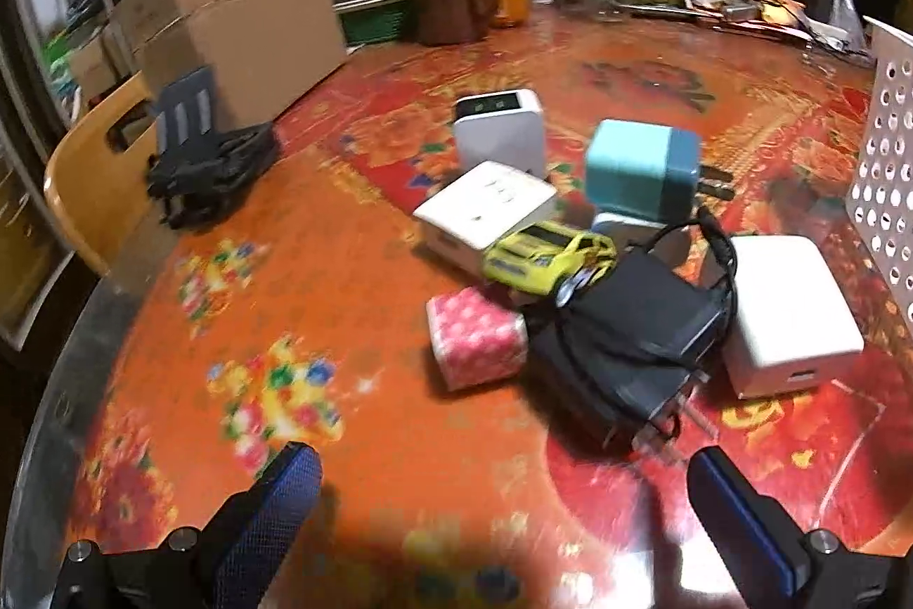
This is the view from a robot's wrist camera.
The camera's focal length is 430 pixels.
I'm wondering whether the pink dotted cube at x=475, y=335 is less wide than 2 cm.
Nope
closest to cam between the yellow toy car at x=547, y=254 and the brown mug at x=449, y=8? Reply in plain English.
The yellow toy car is nearer.
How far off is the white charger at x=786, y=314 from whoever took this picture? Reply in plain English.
Somewhere near 13.9 cm.
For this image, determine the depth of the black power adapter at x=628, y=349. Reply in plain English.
The depth is 13.7 cm.
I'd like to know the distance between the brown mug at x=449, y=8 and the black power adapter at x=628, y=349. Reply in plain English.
Close to 51.5 cm.
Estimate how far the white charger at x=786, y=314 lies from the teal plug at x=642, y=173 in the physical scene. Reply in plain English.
It comes to 8.2 cm.
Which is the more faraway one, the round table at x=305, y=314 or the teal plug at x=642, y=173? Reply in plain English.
the round table
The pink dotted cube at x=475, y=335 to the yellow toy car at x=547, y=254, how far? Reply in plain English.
Roughly 3.8 cm.
